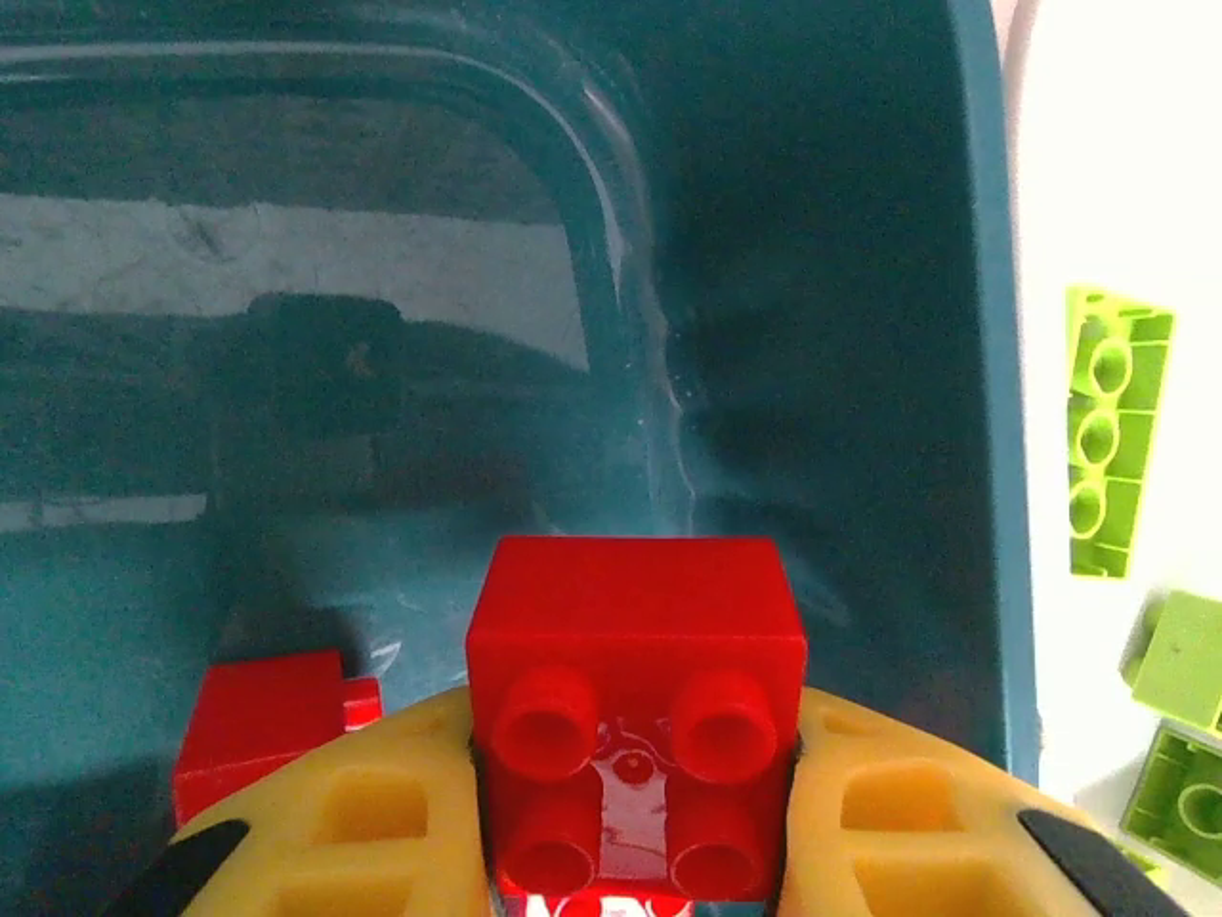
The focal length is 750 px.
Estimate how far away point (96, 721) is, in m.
0.107
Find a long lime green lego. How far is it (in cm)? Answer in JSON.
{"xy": [1117, 339], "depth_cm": 16.3}
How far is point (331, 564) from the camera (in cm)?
11.7
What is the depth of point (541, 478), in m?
0.127
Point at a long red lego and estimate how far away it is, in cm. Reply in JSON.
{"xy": [638, 663], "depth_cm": 7.6}
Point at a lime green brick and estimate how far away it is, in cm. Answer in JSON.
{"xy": [1173, 658], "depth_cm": 18.7}
